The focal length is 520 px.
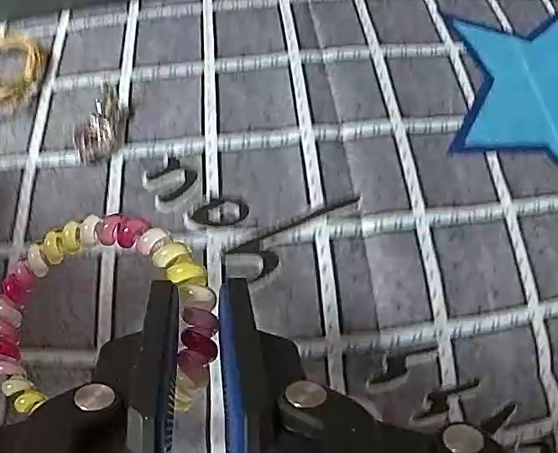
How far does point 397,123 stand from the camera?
0.211m

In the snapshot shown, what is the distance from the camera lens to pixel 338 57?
227 mm

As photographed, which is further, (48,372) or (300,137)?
(300,137)

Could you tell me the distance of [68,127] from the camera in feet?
0.690

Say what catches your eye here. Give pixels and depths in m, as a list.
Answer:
- blue star (552, 107): 0.216 m

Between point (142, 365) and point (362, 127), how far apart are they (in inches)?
6.00

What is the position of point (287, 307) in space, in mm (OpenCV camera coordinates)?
(3, 28, 177)

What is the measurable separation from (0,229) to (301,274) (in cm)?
12.1

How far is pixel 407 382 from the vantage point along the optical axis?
0.541 feet

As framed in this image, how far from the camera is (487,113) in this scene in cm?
21.4

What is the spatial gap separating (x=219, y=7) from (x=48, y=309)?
16.8 centimetres

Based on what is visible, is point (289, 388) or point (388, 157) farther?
point (388, 157)

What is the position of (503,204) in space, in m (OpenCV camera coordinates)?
(0.091, -0.007, 0.194)

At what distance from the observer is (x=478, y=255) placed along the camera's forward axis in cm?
18.5

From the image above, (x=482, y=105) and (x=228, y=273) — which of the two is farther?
(x=482, y=105)

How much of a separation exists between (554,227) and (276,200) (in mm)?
115

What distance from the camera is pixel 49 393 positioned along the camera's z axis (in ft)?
0.523

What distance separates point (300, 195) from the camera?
0.644 ft
